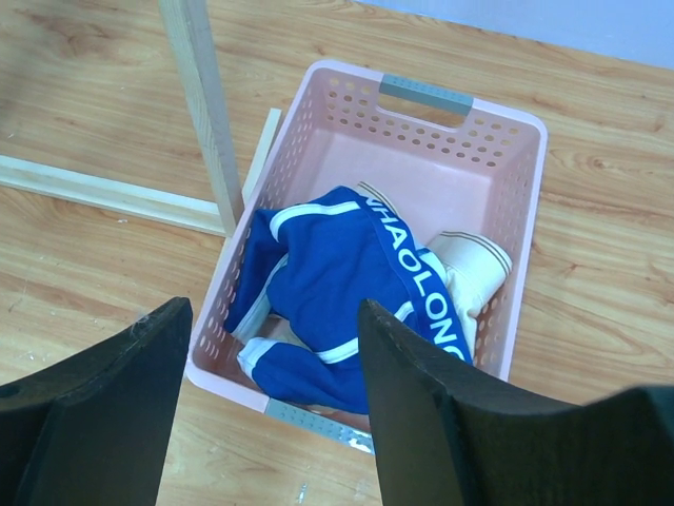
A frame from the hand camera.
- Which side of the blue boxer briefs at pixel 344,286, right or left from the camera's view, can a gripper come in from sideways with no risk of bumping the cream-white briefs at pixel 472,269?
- left
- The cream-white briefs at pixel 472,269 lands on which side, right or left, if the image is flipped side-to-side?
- left
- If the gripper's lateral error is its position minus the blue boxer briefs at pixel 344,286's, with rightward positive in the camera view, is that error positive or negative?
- negative
